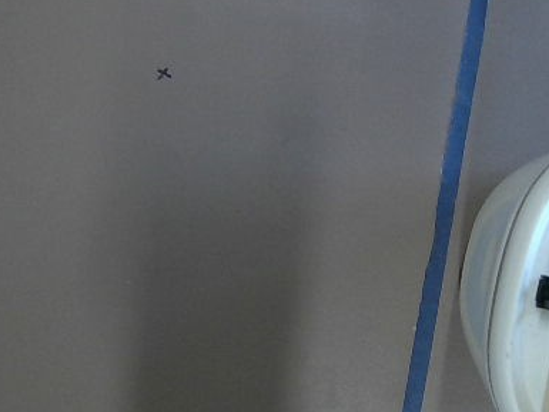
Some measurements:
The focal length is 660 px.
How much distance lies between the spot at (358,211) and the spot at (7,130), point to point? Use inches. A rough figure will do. 8 in.
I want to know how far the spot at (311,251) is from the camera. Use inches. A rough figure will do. 14 in.
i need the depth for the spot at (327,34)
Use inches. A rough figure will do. 14 in.
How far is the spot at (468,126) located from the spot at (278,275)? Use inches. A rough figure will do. 5 in.
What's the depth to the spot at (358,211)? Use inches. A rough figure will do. 14 in.
